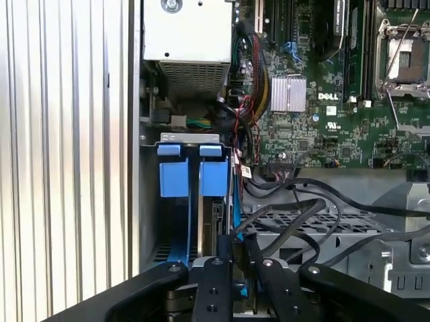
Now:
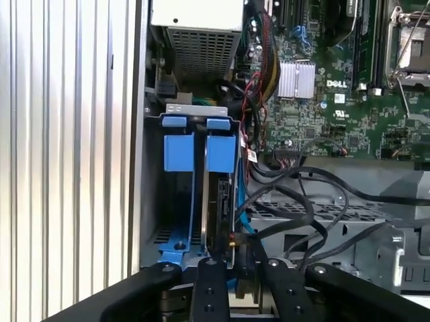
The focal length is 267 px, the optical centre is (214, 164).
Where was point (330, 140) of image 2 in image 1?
[323, 152]
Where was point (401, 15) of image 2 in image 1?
[388, 27]
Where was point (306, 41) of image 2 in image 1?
[296, 57]
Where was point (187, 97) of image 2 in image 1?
[181, 120]
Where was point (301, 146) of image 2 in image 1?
[295, 158]
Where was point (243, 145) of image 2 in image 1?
[237, 162]
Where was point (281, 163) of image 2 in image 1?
[276, 175]
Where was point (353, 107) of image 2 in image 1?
[345, 119]
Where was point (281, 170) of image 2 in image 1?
[276, 182]
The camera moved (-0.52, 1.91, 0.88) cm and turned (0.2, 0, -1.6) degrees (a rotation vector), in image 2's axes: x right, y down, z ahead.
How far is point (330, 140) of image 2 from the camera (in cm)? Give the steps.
Match in image 1: (323, 152)
Lens distortion: small
Without the rotation = (323, 152) rotated by (-0.2, 0, 1.6) degrees = (323, 156)
Parallax in y = 156 - 140 = 16 px
Pixels from centre = 156 - 164 = -8 px
Depth = (focal length * move down - pixels from centre * move ahead) / parallax = (267 * 1.91 - (-8) * 0.88) / 16 = (509.97 - (-7.04)) / 16 = 517.01 / 16 = 32.3 cm
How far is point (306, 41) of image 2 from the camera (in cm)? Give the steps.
Match in image 1: (296, 57)
Lens distortion: small
Without the rotation = (296, 57) rotated by (-0.2, 0, 1.6) degrees = (299, 60)
Parallax in y = 60 - 41 = 19 px
Pixels from centre = 60 - 164 = -104 px
Depth = (focal length * move down - pixels from centre * move ahead) / parallax = (267 * 1.91 - (-104) * 0.88) / 19 = (509.97 - (-91.52)) / 19 = 601.49 / 19 = 31.7 cm
